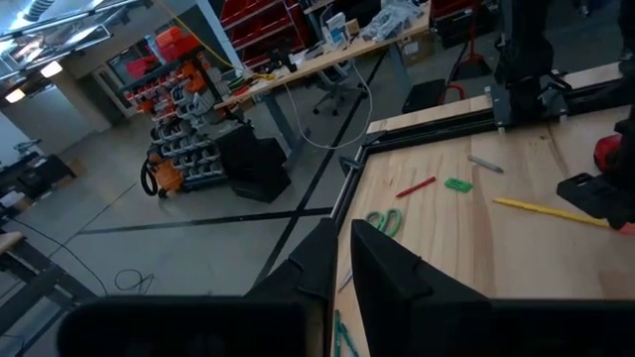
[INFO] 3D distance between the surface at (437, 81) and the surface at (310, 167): 48.1 inches
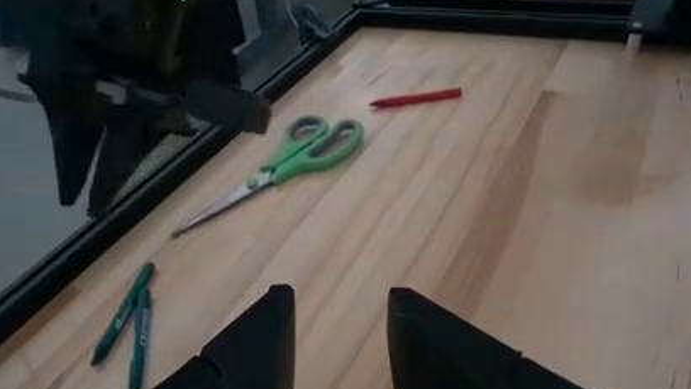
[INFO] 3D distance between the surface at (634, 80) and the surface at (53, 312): 20.9 inches
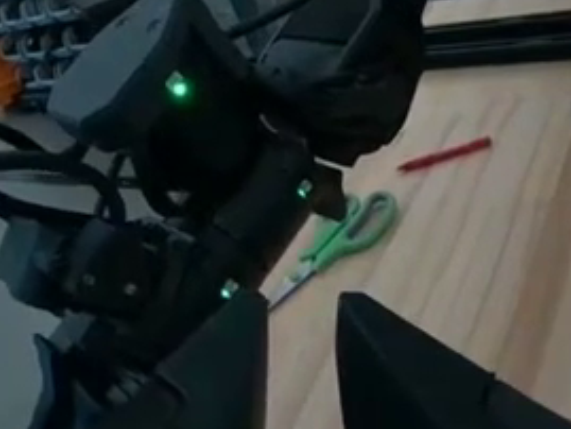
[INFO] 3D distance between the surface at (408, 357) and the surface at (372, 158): 24.2 inches
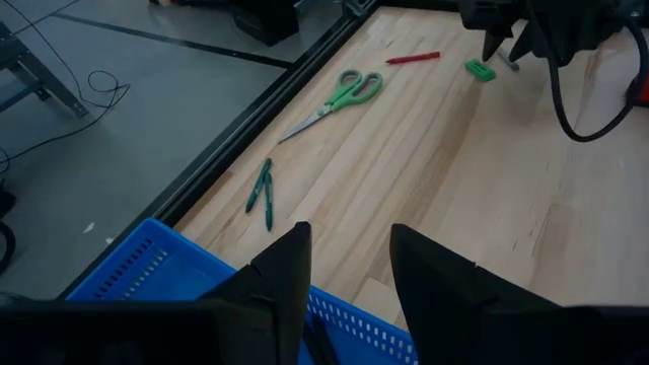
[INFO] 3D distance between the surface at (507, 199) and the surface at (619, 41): 13.8 inches
